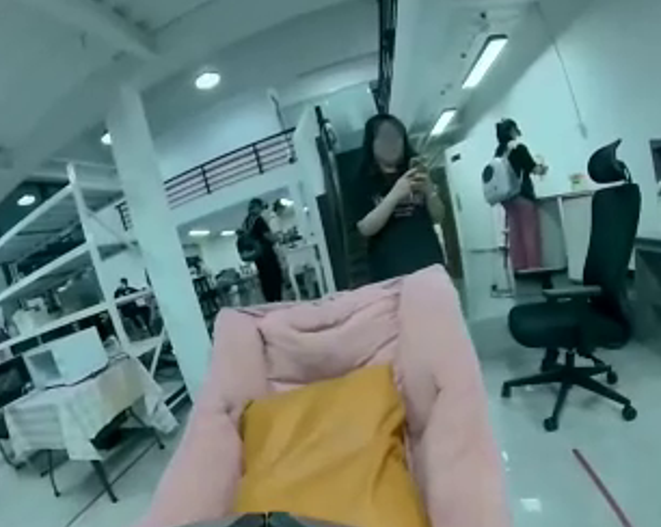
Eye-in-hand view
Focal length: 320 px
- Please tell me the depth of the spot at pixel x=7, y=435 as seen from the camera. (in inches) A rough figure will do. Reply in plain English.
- Looking through the camera, the spot at pixel x=7, y=435 is about 51 in away.
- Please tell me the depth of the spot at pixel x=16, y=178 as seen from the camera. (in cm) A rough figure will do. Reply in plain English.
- The camera sees the spot at pixel x=16, y=178 at a depth of 258 cm.
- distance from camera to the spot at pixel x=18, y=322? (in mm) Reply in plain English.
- Measured from the camera, the spot at pixel x=18, y=322 is 2361 mm away.
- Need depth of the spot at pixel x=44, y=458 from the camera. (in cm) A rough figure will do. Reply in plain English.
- The spot at pixel x=44, y=458 is at a depth of 156 cm.
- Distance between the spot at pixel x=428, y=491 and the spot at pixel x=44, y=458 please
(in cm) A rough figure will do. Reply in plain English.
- The straight-line distance between the spot at pixel x=428, y=491 and the spot at pixel x=44, y=458 is 276 cm.
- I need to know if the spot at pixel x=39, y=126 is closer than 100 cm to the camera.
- no
